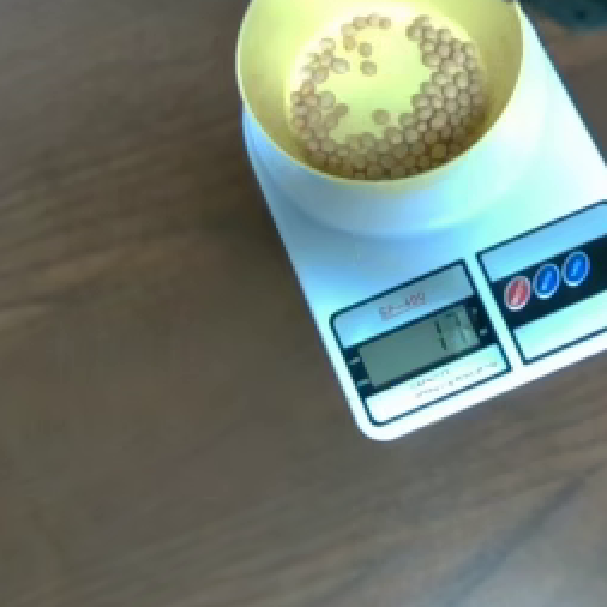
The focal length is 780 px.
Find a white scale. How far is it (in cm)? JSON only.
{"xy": [461, 310], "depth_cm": 35.5}
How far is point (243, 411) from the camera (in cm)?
37.4
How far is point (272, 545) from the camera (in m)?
0.358
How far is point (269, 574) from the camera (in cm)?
35.5
